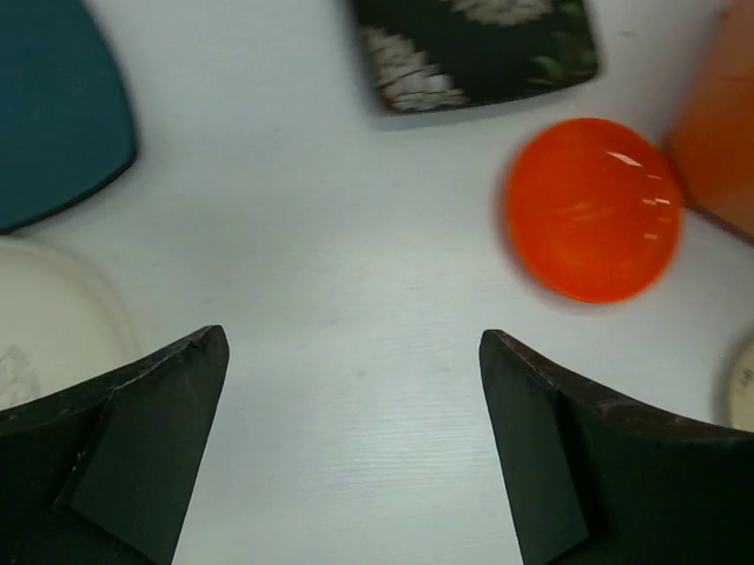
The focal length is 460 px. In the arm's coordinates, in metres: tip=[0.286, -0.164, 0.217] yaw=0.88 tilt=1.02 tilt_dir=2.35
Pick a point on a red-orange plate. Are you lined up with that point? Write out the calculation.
Red-orange plate: pixel (592, 211)
Going straight down, the gripper lands at: (319, 342)
Gap right in the image ≈ 0.220 m
Gap up in the image ≈ 0.108 m
Image right, in the arm's axes = (cos(yaw), sin(yaw)) = (cos(0.88), sin(0.88)) = (0.637, 0.771)
Image up, in the arm's axes = (-sin(yaw), cos(yaw)) = (-0.771, 0.637)
Move = gap right × image right + gap up × image up = 0.220 × (0.637, 0.771) + 0.108 × (-0.771, 0.637) = (0.057, 0.238) m
New position = tip + move = (0.286, -0.164) + (0.057, 0.238) = (0.343, 0.074) m
Length of the move = √(0.057² + 0.238²) = 0.245 m
Lined up (within 0.02 m)? 0.245 ≥ 0.02, so no
